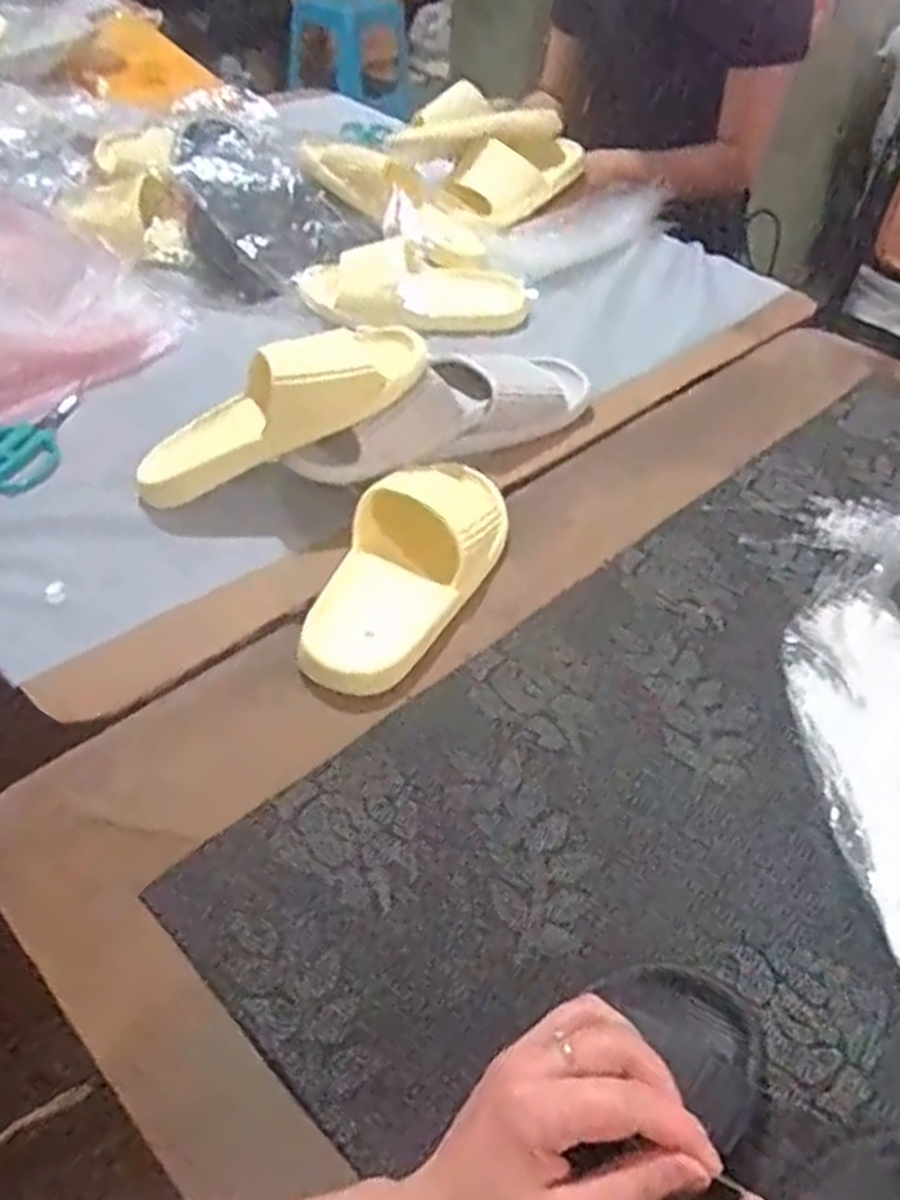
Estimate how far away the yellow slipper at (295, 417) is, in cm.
74.1
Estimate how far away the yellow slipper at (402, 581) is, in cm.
71.0
